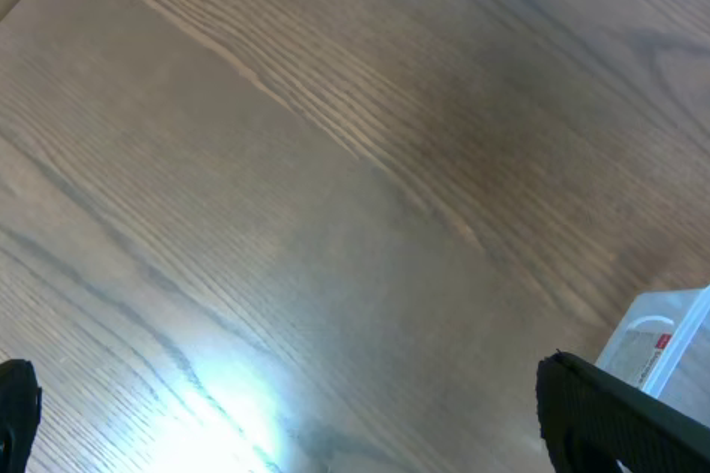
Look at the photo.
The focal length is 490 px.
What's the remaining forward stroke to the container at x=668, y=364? Approximately 16.7 centimeters.
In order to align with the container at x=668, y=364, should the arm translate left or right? Right.
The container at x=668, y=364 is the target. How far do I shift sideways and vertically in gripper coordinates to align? Right by 24.0 centimeters, down by 15.8 centimeters.
